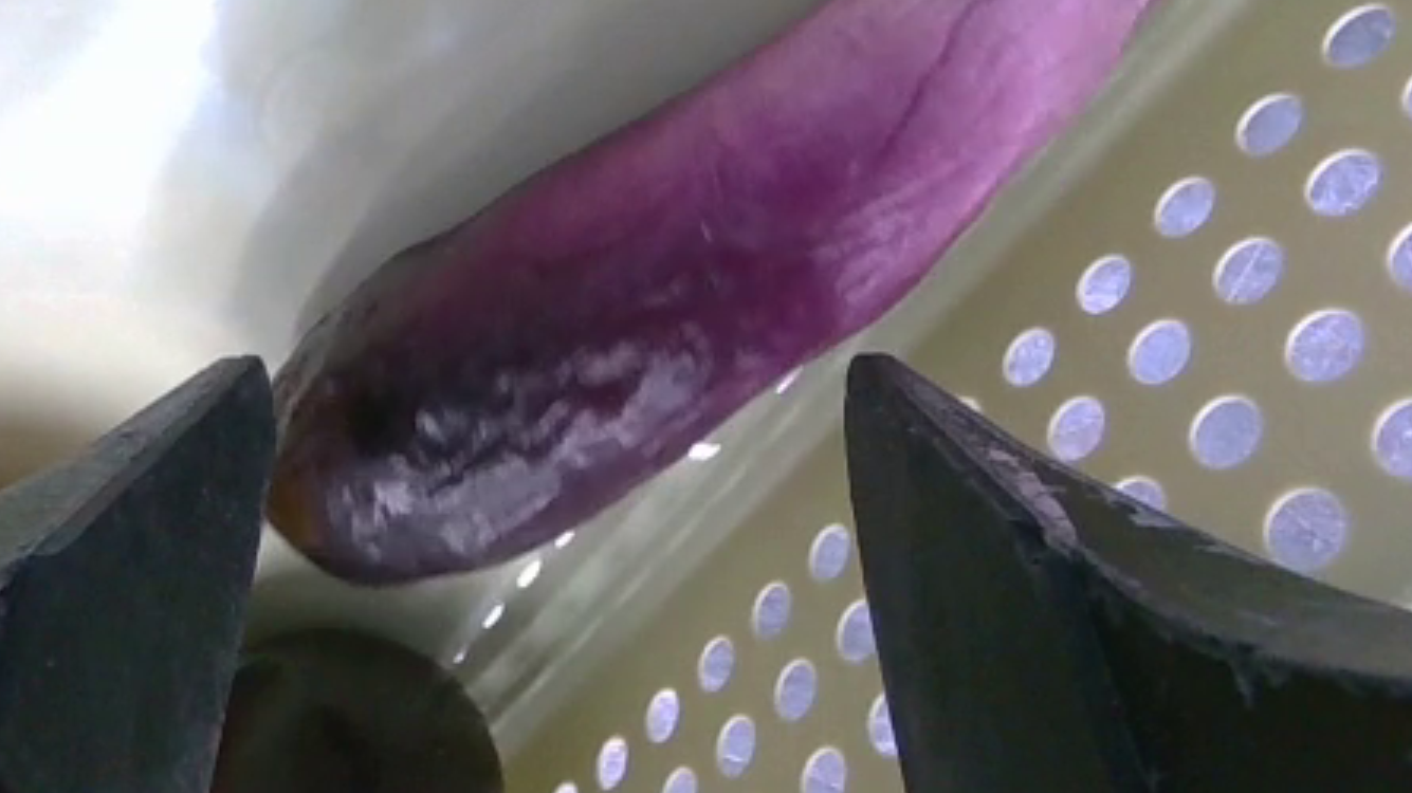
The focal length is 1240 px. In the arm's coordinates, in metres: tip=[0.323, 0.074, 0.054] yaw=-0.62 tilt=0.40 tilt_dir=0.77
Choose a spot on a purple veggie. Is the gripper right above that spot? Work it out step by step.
Purple veggie: pixel (534, 356)
Going straight down, the gripper lands at: (549, 361)
Offset right in the image ≈ -0.002 m
Offset up in the image ≈ 0.000 m
Image right, in the arm's axes = (cos(yaw), sin(yaw)) = (cos(-0.62), sin(-0.62)) = (0.814, -0.581)
Image up, in the arm's axes = (-sin(yaw), cos(yaw)) = (0.581, 0.814)
Move = offset right × image right + offset up × image up = -0.002 × (0.814, -0.581) + 0.000 × (0.581, 0.814) = (-0.002, 0.001) m
Target = tip + move = (0.323, 0.074) + (-0.002, 0.001) = (0.321, 0.075) m
Distance to move = √((-0.002)² + 0.001²) = 0.002 m
Lined up (within 0.02 m)? 0.002 < 0.02, so yes
